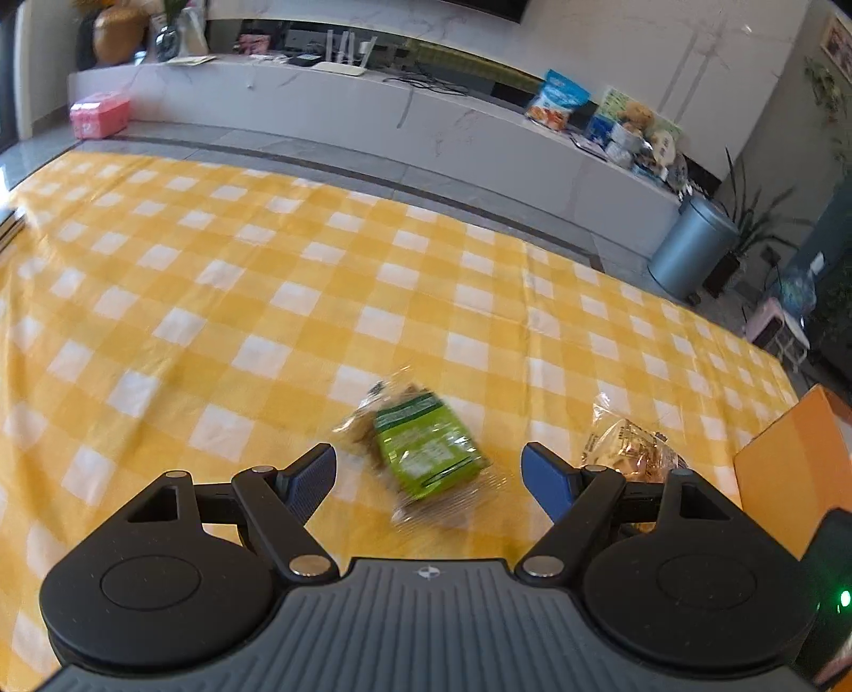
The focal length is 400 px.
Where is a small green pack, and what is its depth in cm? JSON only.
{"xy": [427, 447], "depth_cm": 18.6}
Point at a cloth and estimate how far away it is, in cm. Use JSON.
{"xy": [199, 318], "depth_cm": 22.8}
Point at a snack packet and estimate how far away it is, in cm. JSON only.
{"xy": [560, 97], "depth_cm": 128.5}
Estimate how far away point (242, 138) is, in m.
1.291
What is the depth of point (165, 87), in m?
1.161
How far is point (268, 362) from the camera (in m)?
0.223
